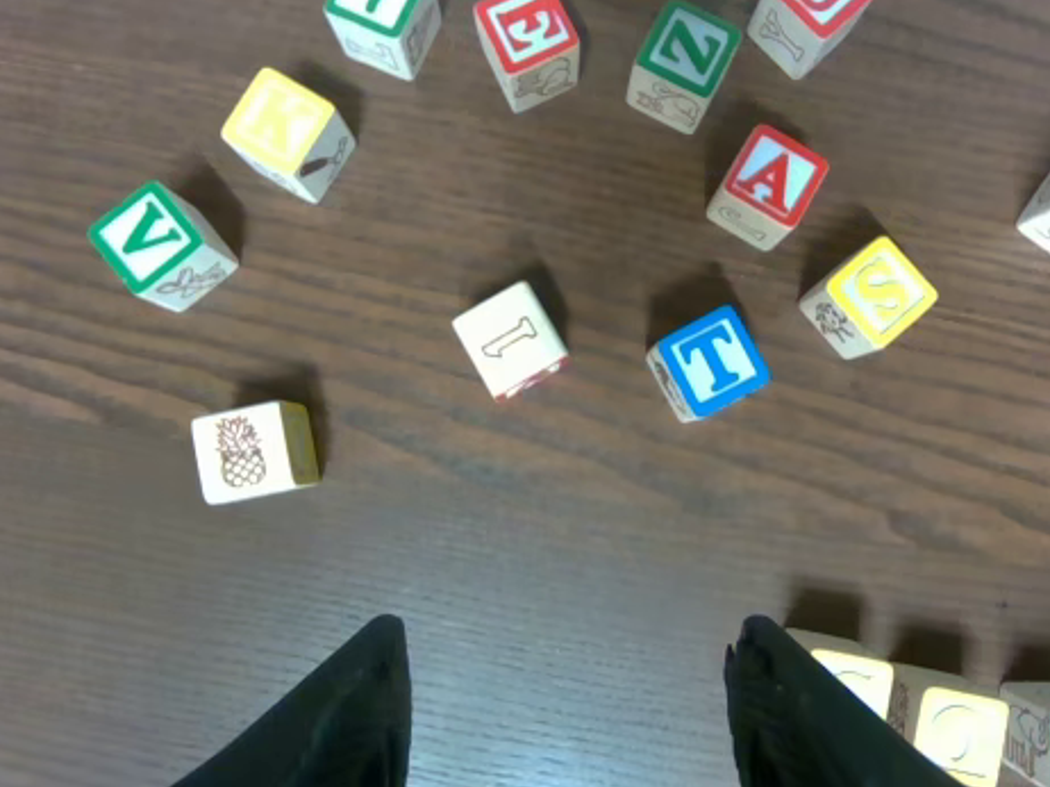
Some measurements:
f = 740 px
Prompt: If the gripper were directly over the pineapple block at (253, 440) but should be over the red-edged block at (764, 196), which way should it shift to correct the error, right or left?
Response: right

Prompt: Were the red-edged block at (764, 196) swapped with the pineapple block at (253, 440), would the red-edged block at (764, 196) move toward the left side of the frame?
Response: yes

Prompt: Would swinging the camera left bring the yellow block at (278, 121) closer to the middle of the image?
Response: yes

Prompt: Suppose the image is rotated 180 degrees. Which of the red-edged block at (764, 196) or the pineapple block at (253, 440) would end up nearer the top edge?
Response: the pineapple block

